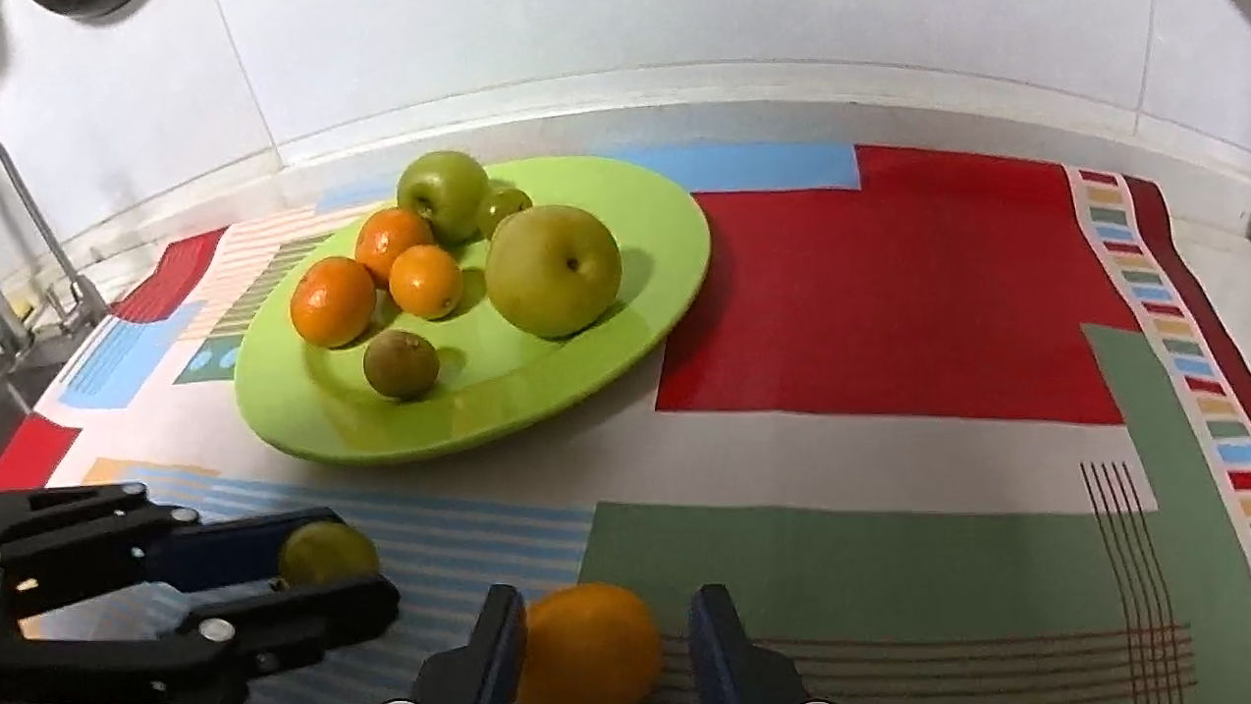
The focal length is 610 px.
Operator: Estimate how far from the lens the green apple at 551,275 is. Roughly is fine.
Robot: 0.20 metres.
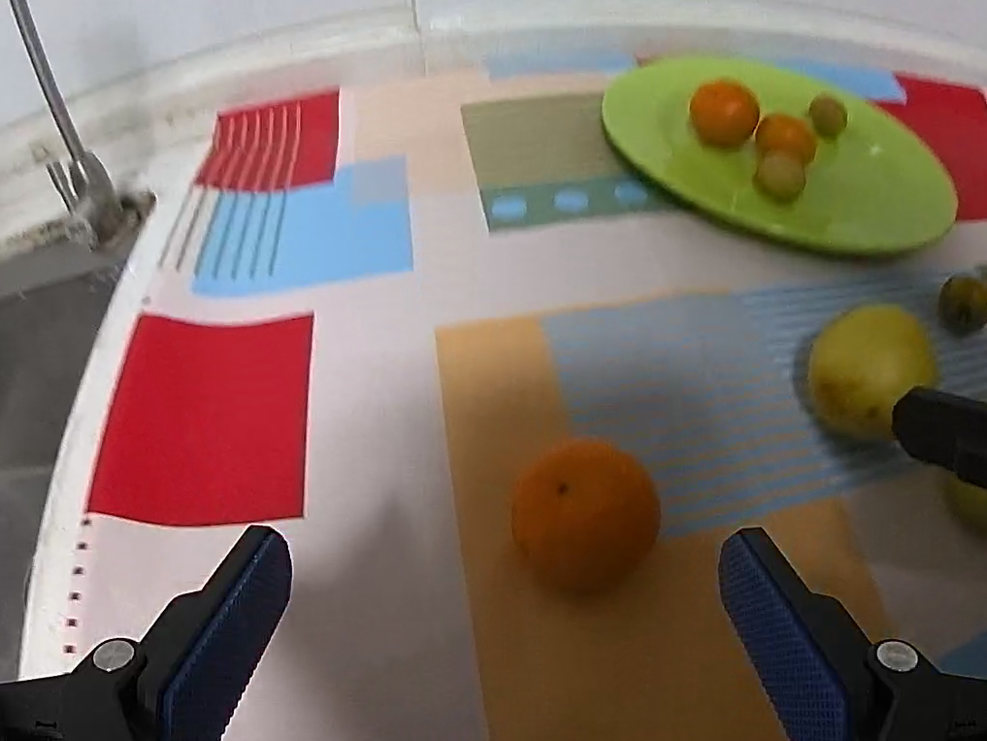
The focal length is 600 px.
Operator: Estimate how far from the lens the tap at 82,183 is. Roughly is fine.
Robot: 0.29 metres.
